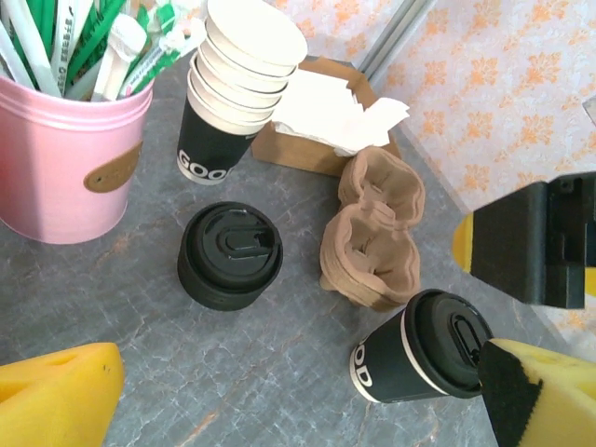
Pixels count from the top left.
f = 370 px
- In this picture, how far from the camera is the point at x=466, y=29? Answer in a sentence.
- Relative to the camera, the point at x=466, y=29 sits at a depth of 0.660 m.
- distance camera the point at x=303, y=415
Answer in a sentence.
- The camera sees the point at x=303, y=415 at a depth of 0.322 m.
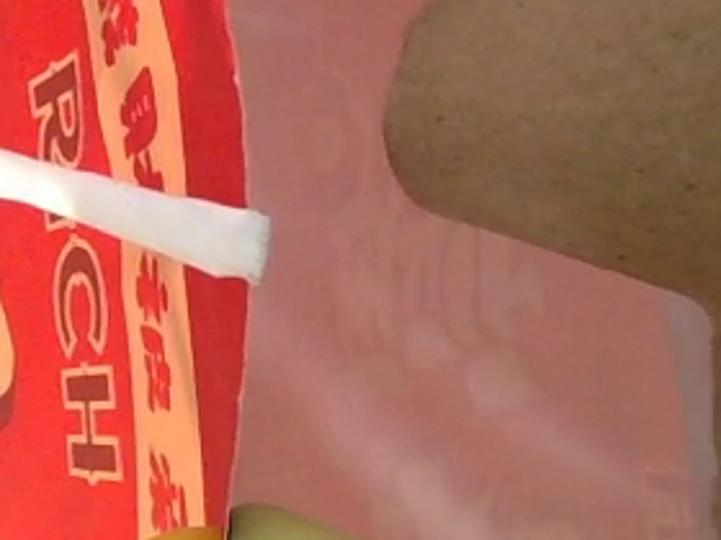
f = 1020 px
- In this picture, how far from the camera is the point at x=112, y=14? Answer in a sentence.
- Relative to the camera, the point at x=112, y=14 sits at a depth of 0.114 m.
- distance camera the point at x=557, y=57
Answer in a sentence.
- The camera sees the point at x=557, y=57 at a depth of 0.085 m.
